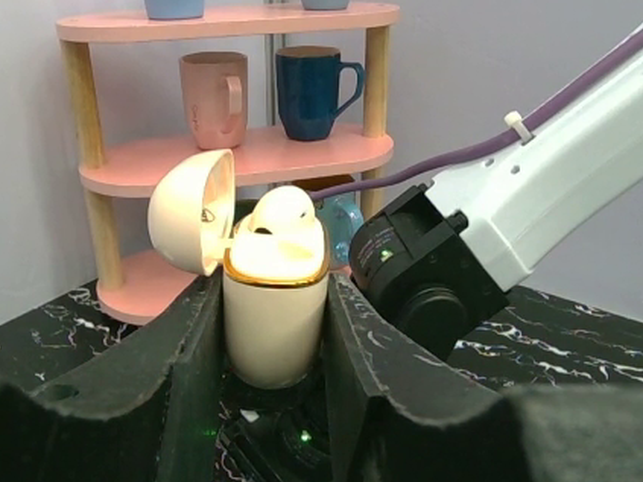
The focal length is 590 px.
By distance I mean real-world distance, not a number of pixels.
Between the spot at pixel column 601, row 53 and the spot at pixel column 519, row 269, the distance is 0.542m.
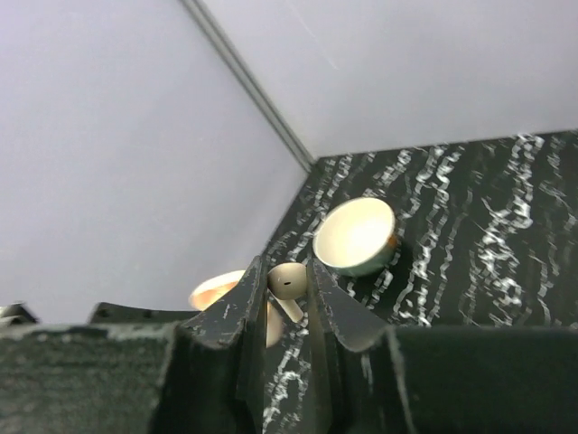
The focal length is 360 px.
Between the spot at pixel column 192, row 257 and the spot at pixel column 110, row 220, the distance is 0.190m.
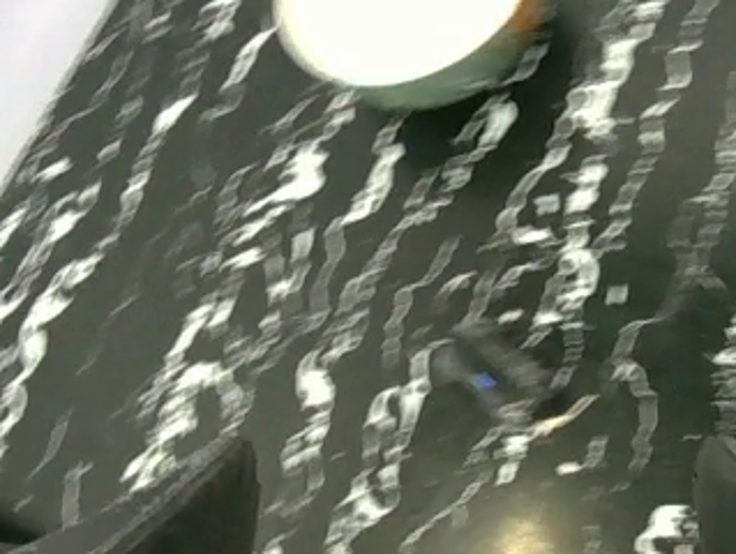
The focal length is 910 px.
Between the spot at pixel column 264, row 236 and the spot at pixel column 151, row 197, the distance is 0.100m.
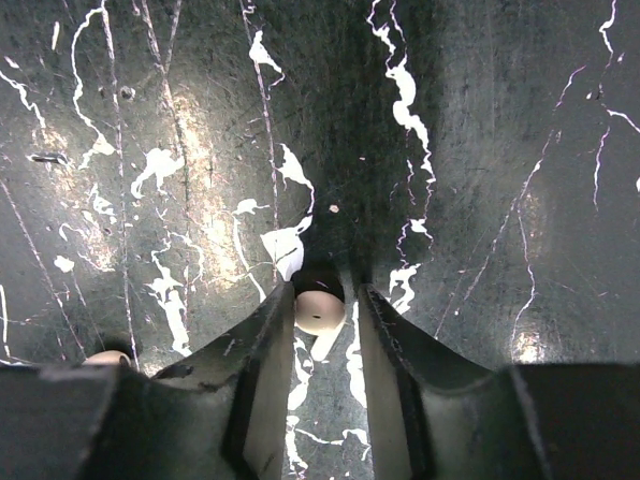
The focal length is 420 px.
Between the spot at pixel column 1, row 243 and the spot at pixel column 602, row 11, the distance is 0.201m.
